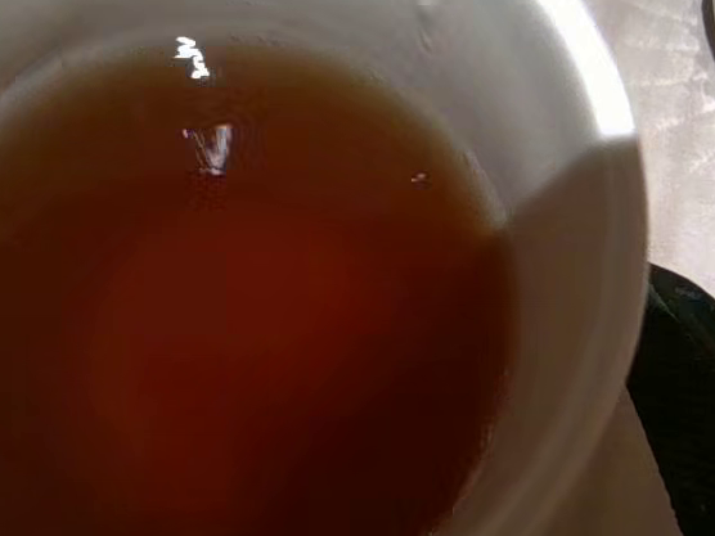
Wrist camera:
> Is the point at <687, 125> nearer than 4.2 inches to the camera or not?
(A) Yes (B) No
(B)
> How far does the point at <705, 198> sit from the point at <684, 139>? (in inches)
0.5 inches.
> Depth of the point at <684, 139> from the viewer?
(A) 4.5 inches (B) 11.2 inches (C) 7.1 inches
(C)
